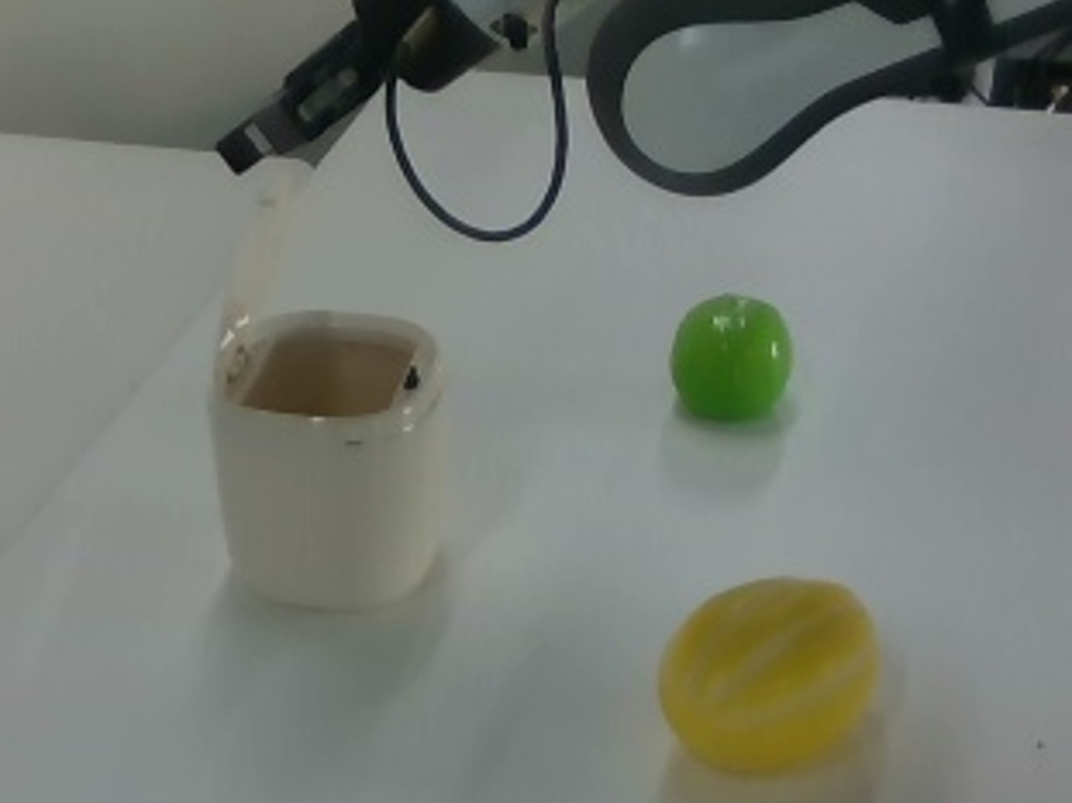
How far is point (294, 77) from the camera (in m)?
1.100
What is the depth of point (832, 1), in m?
0.879
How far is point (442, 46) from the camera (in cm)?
103.9
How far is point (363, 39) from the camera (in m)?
1.050
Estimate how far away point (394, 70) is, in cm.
105.4
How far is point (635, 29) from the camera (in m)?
0.914
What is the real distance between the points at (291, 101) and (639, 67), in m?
0.211
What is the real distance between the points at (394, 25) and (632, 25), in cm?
16.0
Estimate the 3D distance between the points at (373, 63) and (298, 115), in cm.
4.6
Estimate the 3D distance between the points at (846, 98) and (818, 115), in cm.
1.4
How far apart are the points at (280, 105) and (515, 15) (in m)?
0.128
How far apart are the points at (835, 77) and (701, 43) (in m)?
0.059
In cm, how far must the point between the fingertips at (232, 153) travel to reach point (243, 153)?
1.8
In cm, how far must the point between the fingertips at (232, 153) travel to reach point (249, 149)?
2.5
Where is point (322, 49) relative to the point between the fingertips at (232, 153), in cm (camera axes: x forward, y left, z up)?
-7.9, -4.8, 3.5
